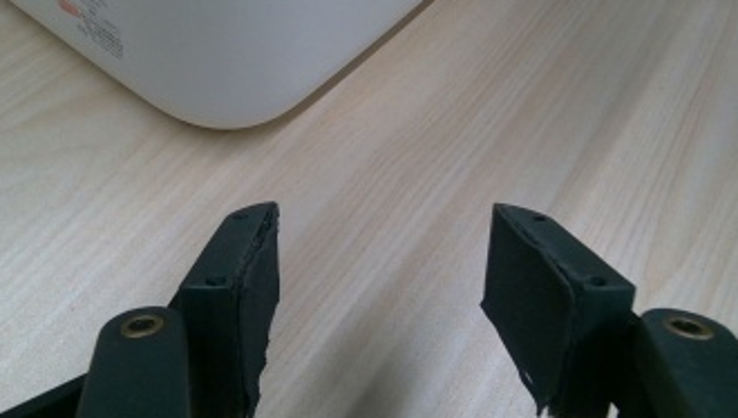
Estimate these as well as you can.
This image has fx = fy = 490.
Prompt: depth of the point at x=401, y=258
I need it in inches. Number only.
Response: 5.8

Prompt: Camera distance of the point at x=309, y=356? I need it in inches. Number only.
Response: 5.0

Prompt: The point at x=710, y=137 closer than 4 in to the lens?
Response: no

